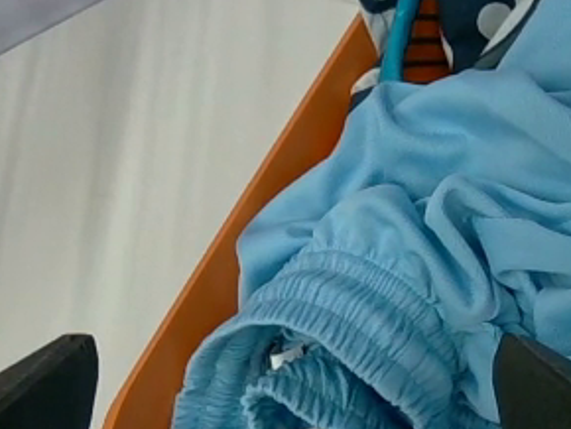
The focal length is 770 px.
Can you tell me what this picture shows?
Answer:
A light blue garment with an elastic band lies crumpled in an orange container beside a pale surface, with dark gripper tips at the lower edges and some dark polka-dot fabric at the top.
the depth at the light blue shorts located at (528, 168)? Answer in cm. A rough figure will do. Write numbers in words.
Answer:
Twenty-eight centimetres
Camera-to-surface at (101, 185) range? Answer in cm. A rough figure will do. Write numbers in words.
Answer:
Seventy-four centimetres
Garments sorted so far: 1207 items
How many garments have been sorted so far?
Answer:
So far, 1207 items have been sorted.
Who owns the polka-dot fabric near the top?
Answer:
Can't tell from the photo
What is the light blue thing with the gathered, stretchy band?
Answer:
A piece of clothing
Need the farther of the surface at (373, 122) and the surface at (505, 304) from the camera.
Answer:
The surface at (373, 122)
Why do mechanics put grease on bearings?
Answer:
Grease reduces friction and wear so the bearing's parts move smoothly.
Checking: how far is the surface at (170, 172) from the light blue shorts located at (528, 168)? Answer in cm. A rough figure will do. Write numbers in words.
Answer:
Forty-five centimetres
